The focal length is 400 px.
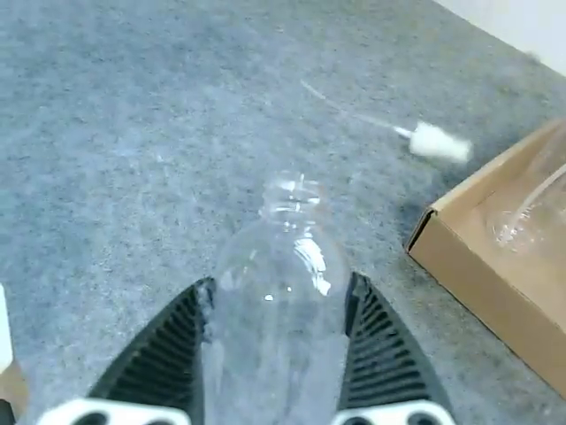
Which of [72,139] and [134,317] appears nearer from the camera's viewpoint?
[134,317]

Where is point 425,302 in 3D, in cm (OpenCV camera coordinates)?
(7.4, 5.0, 22.4)

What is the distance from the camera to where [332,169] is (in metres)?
0.283

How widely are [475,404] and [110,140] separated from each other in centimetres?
27.1

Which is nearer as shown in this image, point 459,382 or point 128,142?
point 459,382

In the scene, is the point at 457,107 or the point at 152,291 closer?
the point at 152,291

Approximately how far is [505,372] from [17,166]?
308 mm

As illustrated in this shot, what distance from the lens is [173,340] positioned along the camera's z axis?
0.097 metres

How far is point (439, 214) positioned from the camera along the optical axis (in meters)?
0.215

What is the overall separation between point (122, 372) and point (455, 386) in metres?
0.171

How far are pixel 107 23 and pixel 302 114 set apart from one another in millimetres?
212

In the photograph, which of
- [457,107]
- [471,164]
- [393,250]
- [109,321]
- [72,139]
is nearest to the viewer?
[109,321]

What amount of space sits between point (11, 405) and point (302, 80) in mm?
296

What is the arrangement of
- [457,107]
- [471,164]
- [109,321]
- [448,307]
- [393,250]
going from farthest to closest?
[457,107]
[471,164]
[393,250]
[448,307]
[109,321]

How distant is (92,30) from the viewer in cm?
36.3

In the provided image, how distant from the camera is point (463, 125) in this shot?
13.00 inches

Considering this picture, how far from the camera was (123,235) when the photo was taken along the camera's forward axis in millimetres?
230

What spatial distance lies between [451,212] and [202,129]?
181 mm

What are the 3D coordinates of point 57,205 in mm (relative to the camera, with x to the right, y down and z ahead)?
(-140, -4, 238)

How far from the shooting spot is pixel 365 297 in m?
0.115

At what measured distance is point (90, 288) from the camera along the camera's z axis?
0.682 ft

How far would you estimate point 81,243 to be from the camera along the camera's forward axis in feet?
0.735

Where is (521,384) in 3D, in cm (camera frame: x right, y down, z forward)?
(11.5, 8.6, 20.0)
